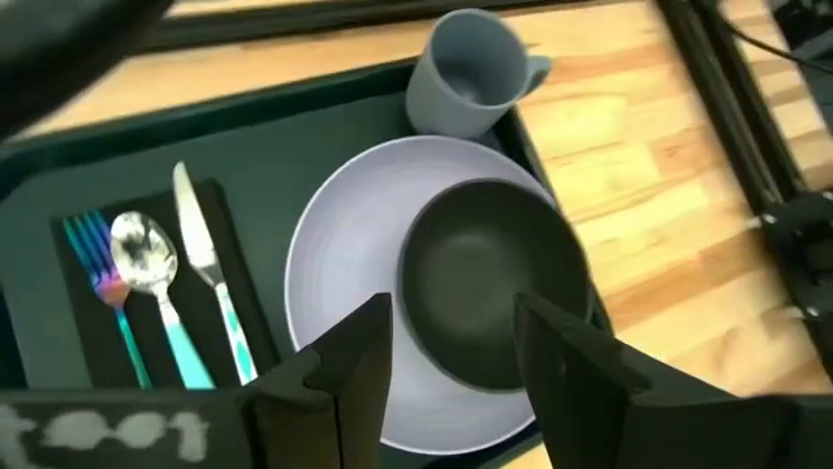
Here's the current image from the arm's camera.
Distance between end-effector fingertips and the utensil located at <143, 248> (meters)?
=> 0.284
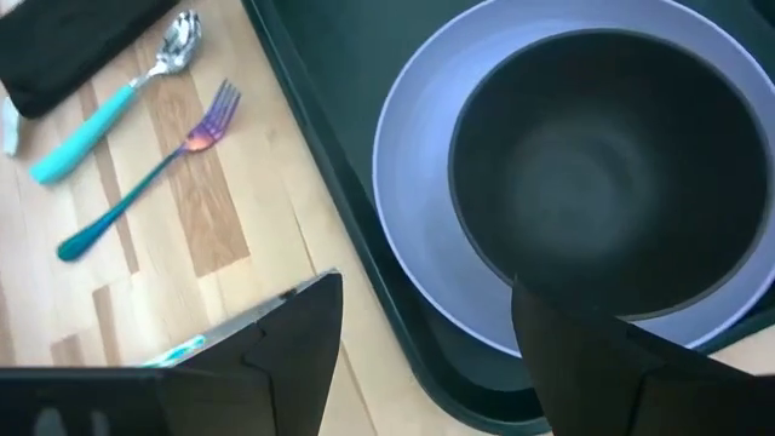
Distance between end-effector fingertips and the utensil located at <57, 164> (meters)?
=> 0.367
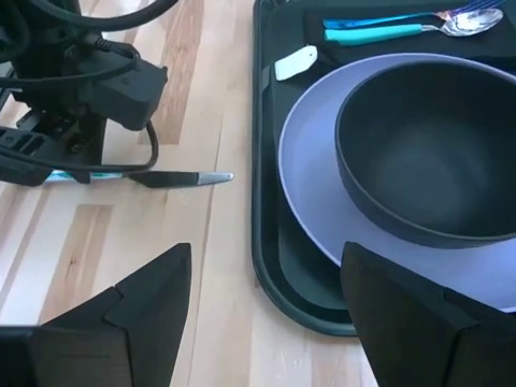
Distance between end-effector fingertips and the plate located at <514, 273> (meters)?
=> 0.246
